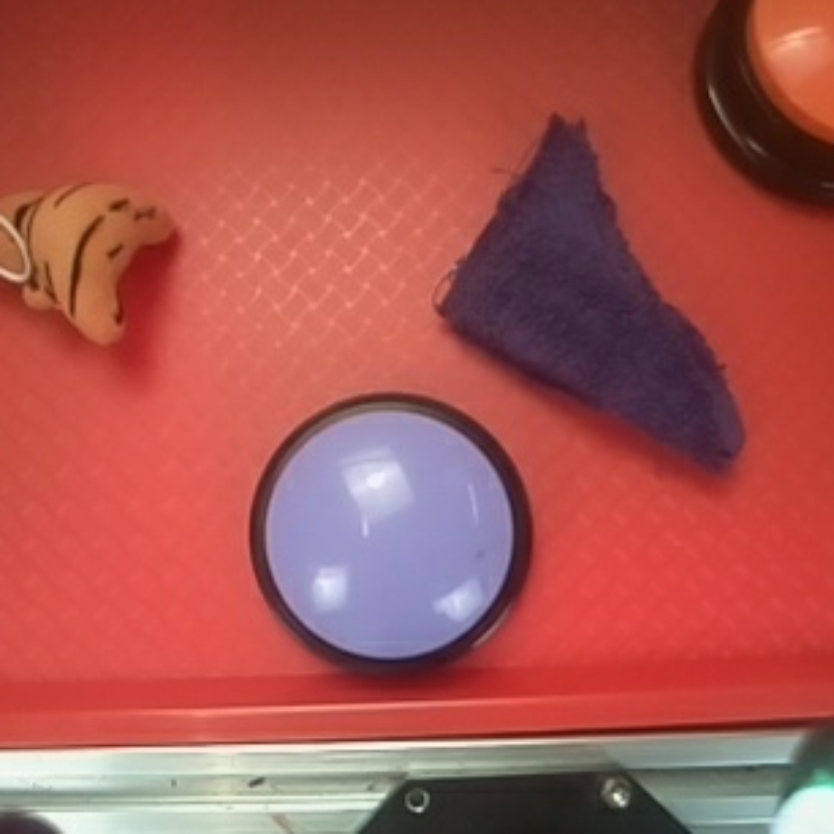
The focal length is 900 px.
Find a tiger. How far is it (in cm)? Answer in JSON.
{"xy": [77, 248], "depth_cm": 26.3}
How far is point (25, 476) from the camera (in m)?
0.292
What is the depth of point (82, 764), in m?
0.287
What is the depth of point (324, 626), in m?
0.263
